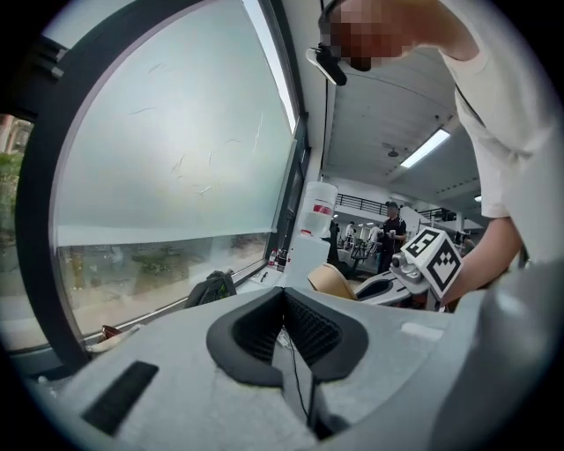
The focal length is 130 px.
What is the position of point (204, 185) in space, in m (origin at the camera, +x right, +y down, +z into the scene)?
(-0.351, -0.172, 0.536)

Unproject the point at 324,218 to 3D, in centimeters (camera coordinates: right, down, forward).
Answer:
(34.6, -4.6, 104.8)

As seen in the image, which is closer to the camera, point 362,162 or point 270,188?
point 270,188

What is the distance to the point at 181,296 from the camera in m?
0.542

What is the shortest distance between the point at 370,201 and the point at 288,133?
4925 millimetres

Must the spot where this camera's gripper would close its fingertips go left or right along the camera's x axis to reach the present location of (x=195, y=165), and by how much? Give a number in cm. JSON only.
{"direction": "left", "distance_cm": 36.2}

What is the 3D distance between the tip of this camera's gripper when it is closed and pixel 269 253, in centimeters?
157.1

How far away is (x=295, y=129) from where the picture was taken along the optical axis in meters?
1.624

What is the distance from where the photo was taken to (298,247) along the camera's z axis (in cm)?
104.5

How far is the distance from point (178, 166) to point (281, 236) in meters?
1.585

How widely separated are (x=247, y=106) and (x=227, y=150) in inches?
12.58

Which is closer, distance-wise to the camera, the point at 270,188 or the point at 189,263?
the point at 189,263

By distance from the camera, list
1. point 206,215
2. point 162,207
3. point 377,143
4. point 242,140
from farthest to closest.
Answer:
point 377,143 > point 242,140 > point 206,215 > point 162,207

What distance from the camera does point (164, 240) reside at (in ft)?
1.338

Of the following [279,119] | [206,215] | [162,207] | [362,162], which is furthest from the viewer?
[362,162]

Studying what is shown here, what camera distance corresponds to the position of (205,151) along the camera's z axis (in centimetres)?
48.6

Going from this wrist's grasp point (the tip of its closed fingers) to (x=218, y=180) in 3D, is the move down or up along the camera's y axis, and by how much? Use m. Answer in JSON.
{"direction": "up", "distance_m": 0.271}

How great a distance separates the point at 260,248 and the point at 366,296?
1.366 m

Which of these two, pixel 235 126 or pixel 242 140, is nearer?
pixel 235 126

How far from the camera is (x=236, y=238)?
3.209 ft

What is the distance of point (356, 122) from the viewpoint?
6.087ft

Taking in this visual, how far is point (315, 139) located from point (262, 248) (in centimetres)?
228.5

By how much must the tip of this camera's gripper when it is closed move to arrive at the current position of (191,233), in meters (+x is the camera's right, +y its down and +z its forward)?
(-0.414, -0.007, 0.419)

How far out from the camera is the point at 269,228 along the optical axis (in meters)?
1.557

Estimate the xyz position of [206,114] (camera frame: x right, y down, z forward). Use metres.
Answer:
(-0.314, -0.454, 0.416)

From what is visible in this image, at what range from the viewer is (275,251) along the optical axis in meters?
1.539

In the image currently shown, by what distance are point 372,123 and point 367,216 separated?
153.04 inches
